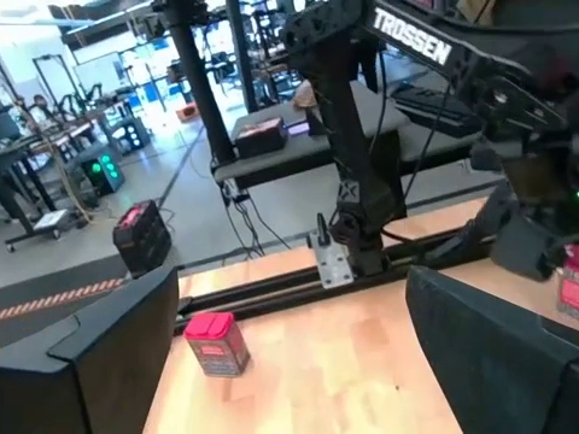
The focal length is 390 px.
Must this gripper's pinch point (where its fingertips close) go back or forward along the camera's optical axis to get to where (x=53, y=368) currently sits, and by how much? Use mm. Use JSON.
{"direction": "back", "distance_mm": 58}

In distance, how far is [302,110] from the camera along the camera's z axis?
105.2 cm

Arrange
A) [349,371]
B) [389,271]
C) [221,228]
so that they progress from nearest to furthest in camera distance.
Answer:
[349,371] → [389,271] → [221,228]

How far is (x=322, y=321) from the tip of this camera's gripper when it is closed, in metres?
0.51

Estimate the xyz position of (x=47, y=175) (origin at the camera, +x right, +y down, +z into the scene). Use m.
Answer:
(-2.796, -0.482, 4.281)

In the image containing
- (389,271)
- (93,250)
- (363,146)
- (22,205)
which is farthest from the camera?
(22,205)

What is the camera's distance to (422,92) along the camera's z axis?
119.0 cm

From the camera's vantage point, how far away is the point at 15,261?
140.57 inches

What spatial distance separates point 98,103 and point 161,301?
17.494ft

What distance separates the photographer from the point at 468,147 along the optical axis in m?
0.89

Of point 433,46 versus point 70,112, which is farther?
point 70,112

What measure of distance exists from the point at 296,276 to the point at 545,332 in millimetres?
627

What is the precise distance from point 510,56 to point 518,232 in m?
0.17

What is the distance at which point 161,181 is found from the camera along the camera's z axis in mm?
4315

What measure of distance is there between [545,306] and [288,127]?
0.67m

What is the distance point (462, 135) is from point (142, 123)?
476.1 centimetres

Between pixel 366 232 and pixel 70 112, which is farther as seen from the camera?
pixel 70 112

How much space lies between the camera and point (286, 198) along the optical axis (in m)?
2.65

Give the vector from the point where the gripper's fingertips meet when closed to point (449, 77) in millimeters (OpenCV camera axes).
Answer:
(152, -154, 280)

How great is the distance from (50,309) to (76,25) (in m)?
3.66

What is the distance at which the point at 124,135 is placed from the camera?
4.93 m

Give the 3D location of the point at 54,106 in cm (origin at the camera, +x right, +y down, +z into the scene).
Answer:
(-272.0, -128.1, 430.4)

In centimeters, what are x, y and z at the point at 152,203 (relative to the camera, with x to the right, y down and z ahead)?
(-106.3, -10.7, 295.0)

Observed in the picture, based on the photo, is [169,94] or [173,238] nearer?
[173,238]

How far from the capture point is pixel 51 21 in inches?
176.28

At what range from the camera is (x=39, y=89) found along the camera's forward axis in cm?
457.3

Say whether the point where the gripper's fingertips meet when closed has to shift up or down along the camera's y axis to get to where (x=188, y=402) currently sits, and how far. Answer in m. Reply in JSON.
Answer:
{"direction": "down", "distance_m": 0.234}
